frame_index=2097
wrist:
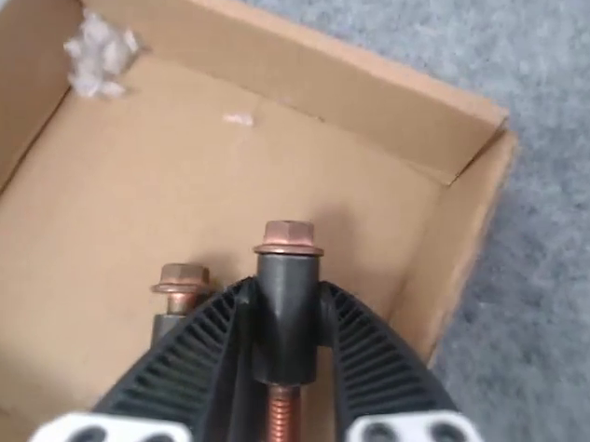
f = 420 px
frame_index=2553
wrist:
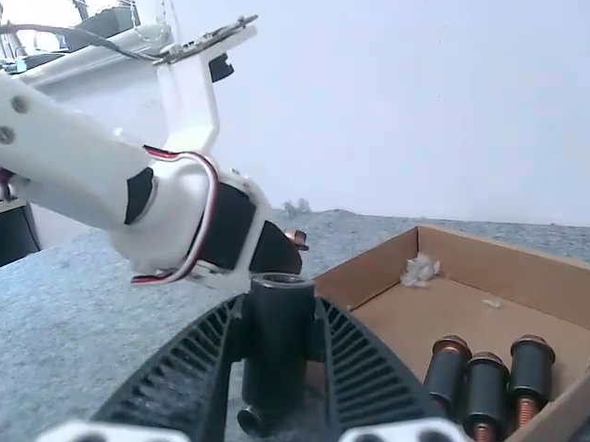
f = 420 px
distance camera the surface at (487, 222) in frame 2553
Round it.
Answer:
Depth: 42 centimeters.
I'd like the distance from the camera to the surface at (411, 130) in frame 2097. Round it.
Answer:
It's roughly 14 centimeters from the lens.
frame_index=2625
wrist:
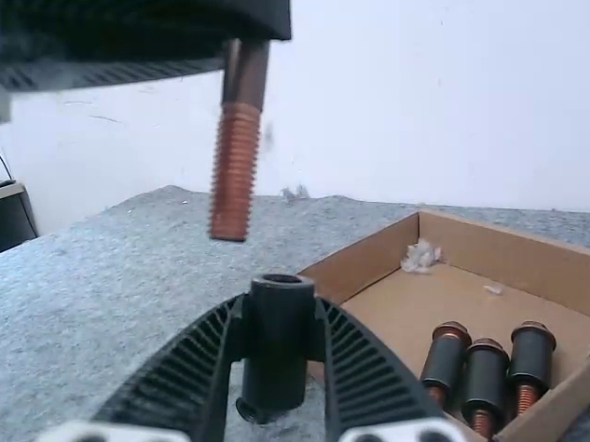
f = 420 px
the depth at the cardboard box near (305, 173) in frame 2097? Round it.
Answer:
It's roughly 15 centimeters from the lens.
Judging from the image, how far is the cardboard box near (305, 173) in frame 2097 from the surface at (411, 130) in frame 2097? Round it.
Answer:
About 4 centimeters, straight-line.
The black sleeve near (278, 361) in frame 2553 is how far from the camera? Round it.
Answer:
Its depth is about 12 centimeters.
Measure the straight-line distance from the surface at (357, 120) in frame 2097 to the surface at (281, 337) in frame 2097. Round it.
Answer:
About 8 centimeters, straight-line.
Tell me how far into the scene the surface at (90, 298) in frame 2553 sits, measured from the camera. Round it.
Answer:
The depth is 43 centimeters.
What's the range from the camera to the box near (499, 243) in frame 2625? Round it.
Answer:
28 centimeters.
